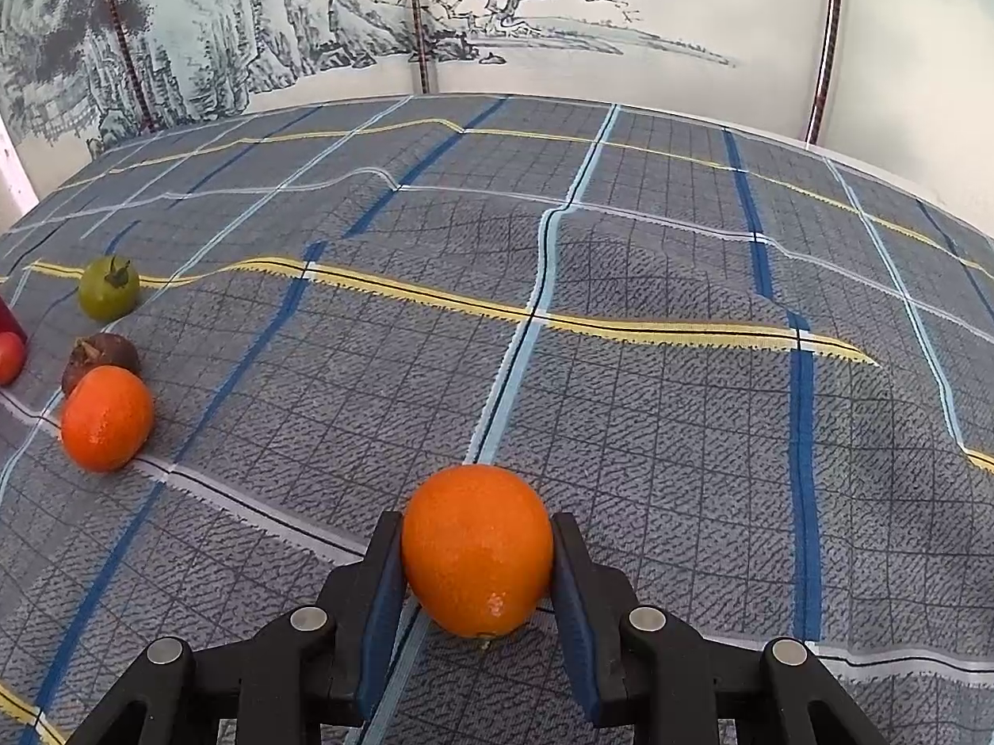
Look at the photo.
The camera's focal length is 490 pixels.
(1) Would tapping the green fruit located at (x=109, y=288) from the left move it closer to the middle of the image?
1: no
2: yes
Solution: 2
(2) Suppose a bug flipped the camera feed horizontally. Would the green fruit located at (x=109, y=288) then show up to the right or left of the orange located at (x=476, y=548)?
1: left
2: right
Solution: 2
(3) In OpenGL-style texture coordinates with v = 0 at the bottom of the image, which has the greater v, the orange located at (x=476, y=548) or the green fruit located at (x=109, y=288)?
1: the green fruit
2: the orange
Solution: 1
(4) Someone says the orange located at (x=476, y=548) is nearer to the camera than the green fruit located at (x=109, y=288). Are they right?
1: yes
2: no
Solution: 1
